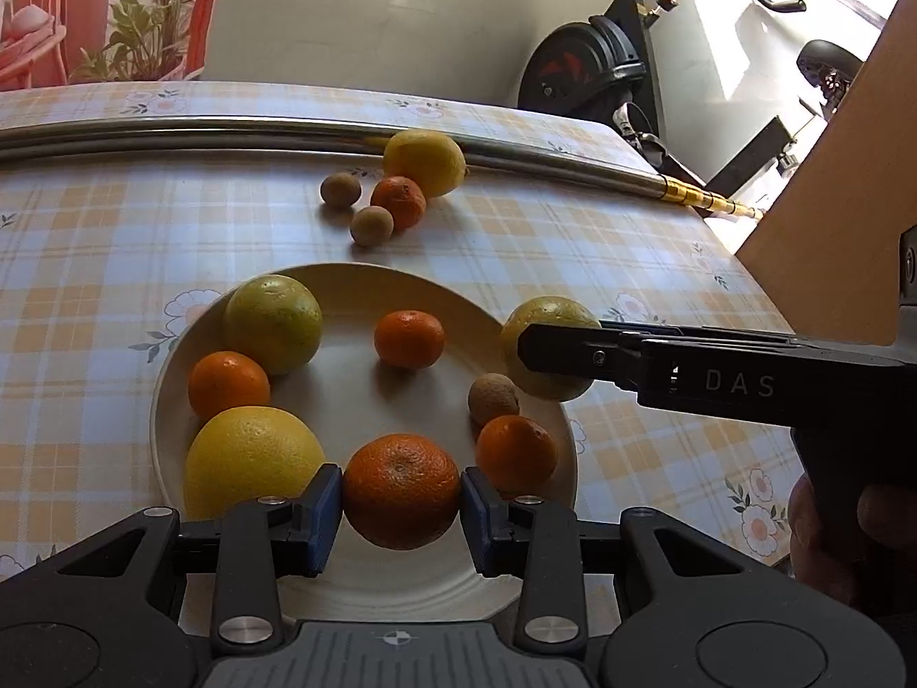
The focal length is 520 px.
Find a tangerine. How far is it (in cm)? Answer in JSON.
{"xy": [409, 340], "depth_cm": 25.8}
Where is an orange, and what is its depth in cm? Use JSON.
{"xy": [401, 487], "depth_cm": 12.9}
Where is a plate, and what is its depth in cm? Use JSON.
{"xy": [356, 400], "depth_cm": 25.9}
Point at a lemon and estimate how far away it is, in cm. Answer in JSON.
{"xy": [252, 450], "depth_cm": 16.9}
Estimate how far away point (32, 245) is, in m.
0.267
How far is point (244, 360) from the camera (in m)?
0.213
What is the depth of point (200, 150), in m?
0.367
